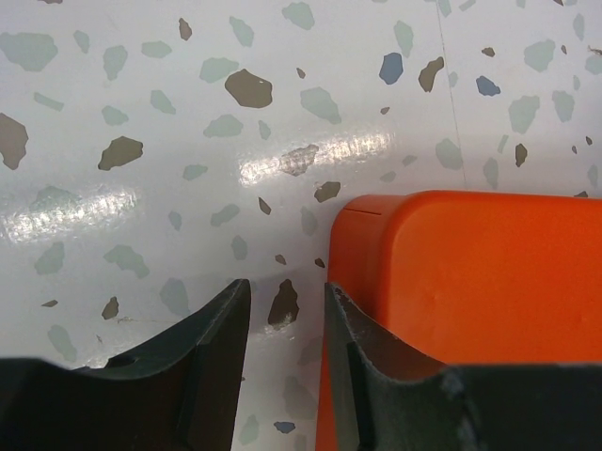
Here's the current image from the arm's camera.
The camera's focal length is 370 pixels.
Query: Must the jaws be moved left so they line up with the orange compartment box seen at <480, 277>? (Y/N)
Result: N
